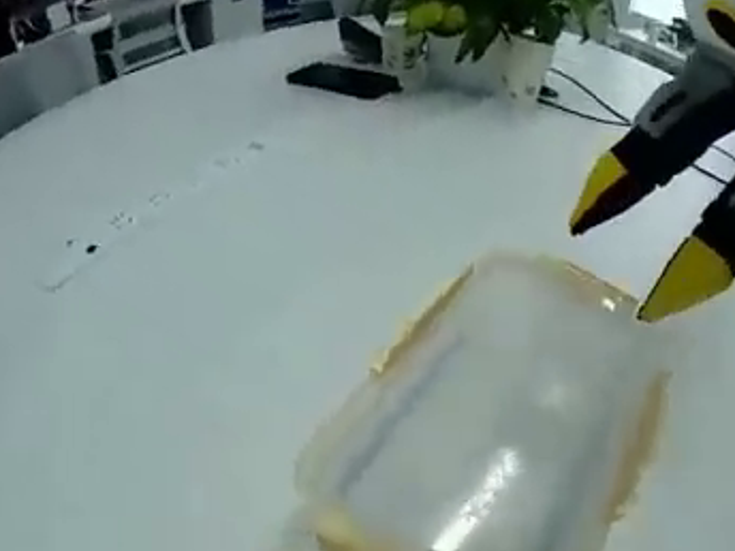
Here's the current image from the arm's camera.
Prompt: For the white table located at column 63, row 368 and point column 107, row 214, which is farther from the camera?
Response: Point column 107, row 214

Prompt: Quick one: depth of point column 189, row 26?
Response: ~111.3 inches

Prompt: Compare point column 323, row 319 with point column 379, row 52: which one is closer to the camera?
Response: Point column 323, row 319

